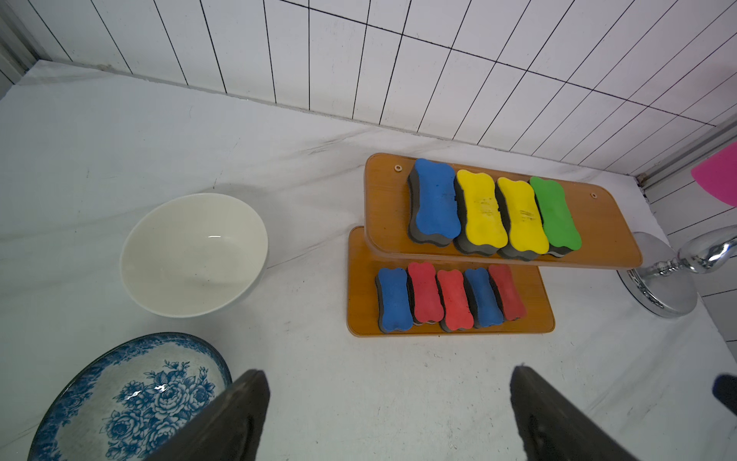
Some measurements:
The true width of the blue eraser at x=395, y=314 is 3.5 centimeters.
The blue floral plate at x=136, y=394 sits 22.2 centimeters from the camera.
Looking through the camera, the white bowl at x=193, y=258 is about 28.9 centimeters away.
